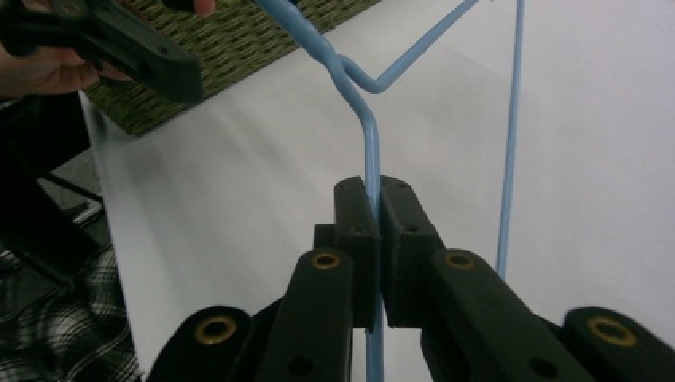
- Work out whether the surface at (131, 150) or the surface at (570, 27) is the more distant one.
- the surface at (131, 150)
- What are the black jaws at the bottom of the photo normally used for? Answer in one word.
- Gripping
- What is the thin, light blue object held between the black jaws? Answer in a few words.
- A plastic-coated wire hanger
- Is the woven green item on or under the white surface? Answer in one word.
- On
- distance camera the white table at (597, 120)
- 0.246 m
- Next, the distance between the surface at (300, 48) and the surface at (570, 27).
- 0.250 m
